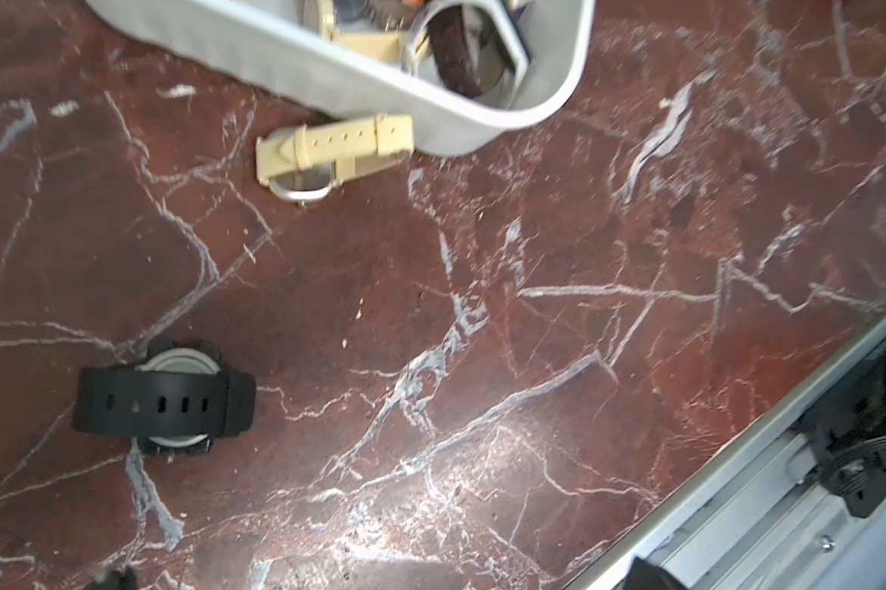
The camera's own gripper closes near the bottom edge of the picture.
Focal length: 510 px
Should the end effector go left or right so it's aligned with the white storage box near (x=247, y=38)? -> Left
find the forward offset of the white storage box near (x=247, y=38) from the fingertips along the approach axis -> 164 mm
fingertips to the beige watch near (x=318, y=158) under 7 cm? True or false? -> False
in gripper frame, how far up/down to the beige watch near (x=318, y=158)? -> Up: 39 mm
